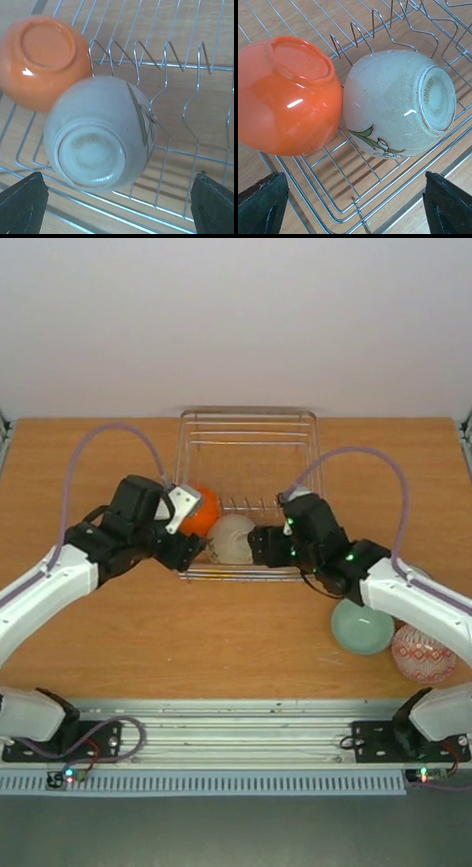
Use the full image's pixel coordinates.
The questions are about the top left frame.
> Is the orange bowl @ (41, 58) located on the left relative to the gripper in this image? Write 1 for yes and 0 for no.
1
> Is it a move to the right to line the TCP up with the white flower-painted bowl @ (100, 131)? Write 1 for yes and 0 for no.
0
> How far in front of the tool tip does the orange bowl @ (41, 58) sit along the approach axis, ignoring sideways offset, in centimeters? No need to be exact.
The orange bowl @ (41, 58) lies ahead of the gripper tips, along the gripper axis, by 13 centimeters.
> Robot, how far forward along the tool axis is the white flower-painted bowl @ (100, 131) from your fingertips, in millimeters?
Counting only the direction the gripper points, the white flower-painted bowl @ (100, 131) is ahead of the jaw tips by 55 millimeters.
